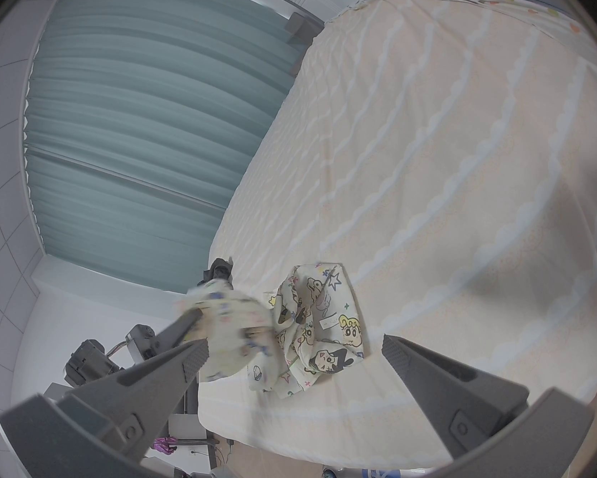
### Need depth of pixel x=239, y=346 from the camera. Measure in inches. Just the number.
8.8

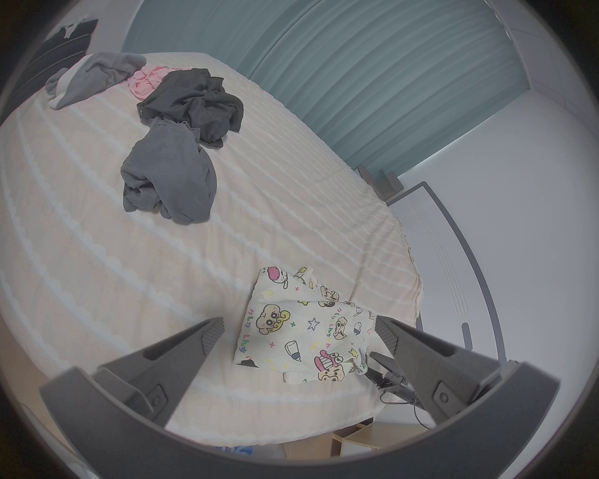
### Need depth of pixel x=437, y=331 from the camera. Measure in inches. Just the number.
25.3

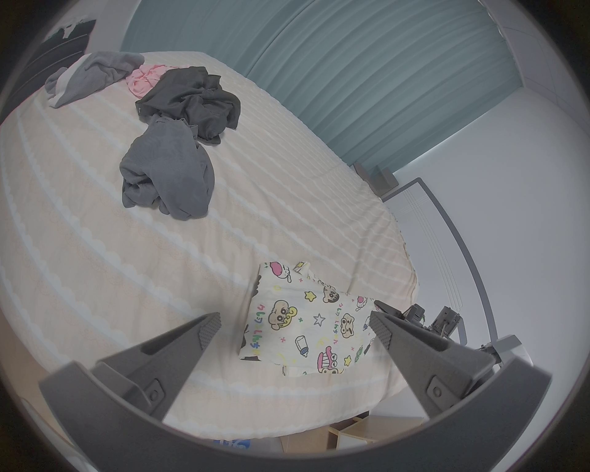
### Need depth of pixel x=391, y=369 from the camera. Measure in inches. Just the number.
16.0

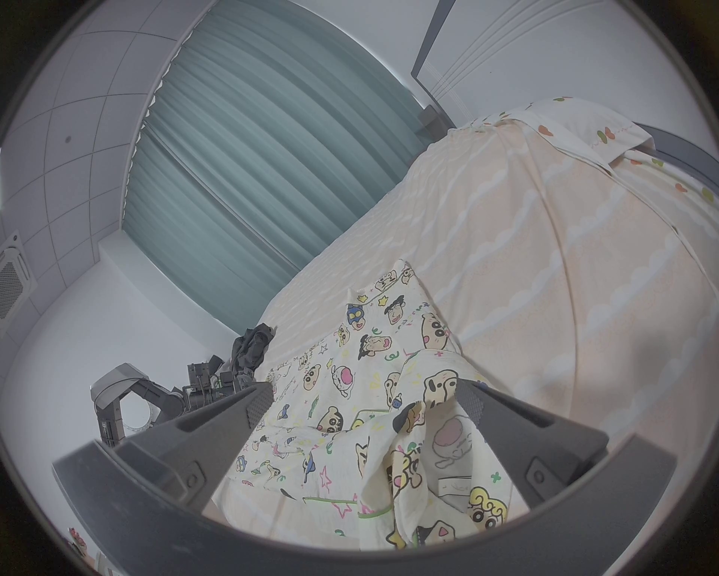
### Need depth of pixel x=347, y=135 from the camera. Measure in inches. Just the number.
46.7

